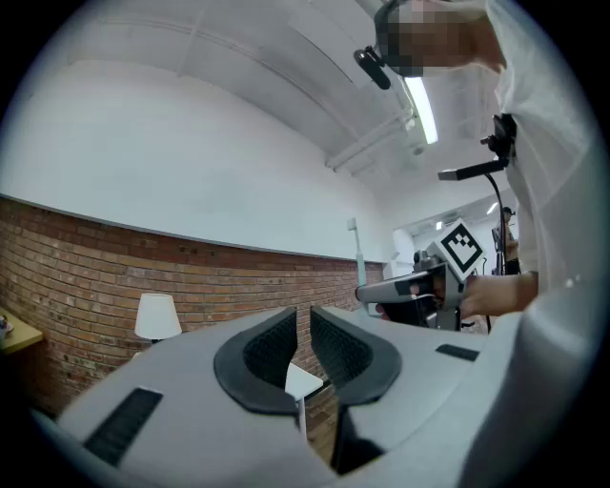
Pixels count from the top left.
Operator: How far is the spot at 274,108 from me, looking through this camera, in centimetres?
Robot: Approximately 136.9 cm
Operator: whats closer to the camera the spot at 342,294 or the spot at 352,169
Robot: The spot at 342,294
Operator: Can you tell how far the spot at 301,344 is from the camera, in centimetres?
Robot: Approximately 109.4 cm
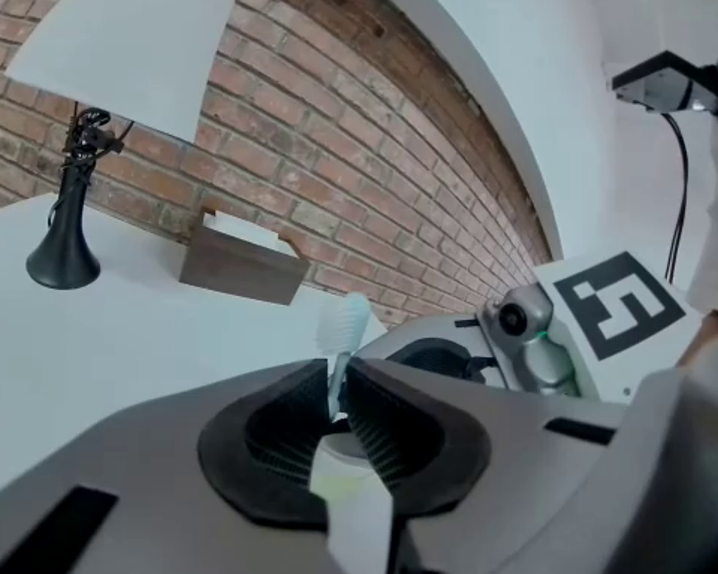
Operator: How far is the spot at 220,266 from me, looking through this camera, in centimetres?
Robot: Approximately 30.9 cm
Operator: whats closer to the camera the spot at 320,97 or the spot at 530,233
Robot: The spot at 320,97
Operator: Can you tell how far the spot at 506,290 is from the camera, in centimetres?
Robot: Approximately 120.9 cm
